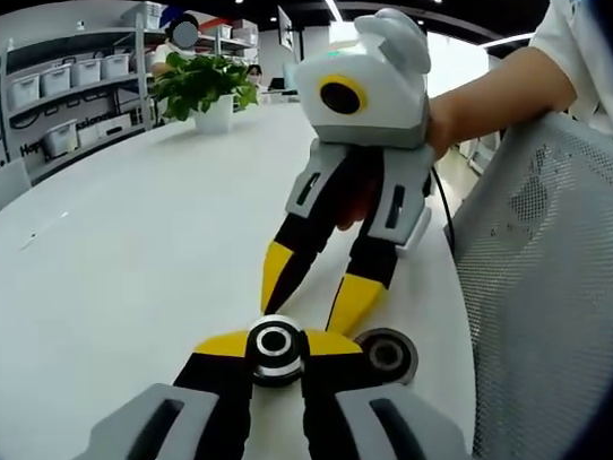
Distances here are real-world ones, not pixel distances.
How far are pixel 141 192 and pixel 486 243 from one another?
47.6 centimetres

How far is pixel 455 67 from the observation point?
3.703 m

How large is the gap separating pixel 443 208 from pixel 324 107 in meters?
0.253

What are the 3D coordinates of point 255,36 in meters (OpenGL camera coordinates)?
(-0.879, 3.600, -3.319)

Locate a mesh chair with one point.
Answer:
(563, 287)

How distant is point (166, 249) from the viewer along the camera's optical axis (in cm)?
21.1

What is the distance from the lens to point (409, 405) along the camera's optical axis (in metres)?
0.049

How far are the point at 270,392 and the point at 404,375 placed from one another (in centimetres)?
7.3

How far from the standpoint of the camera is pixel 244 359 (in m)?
0.079

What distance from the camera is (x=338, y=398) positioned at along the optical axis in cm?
5.5

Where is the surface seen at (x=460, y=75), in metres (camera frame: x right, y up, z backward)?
(3.613, 3.428, -3.744)

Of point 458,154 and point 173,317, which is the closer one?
point 173,317

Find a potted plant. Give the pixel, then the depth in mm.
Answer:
(203, 83), 580 mm

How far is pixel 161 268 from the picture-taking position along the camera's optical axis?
18.8 cm

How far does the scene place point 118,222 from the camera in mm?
248

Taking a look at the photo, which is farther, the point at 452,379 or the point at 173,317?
the point at 173,317

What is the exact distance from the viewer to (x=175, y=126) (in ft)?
3.148

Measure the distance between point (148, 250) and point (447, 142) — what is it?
0.305 metres

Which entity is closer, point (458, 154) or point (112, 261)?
point (112, 261)
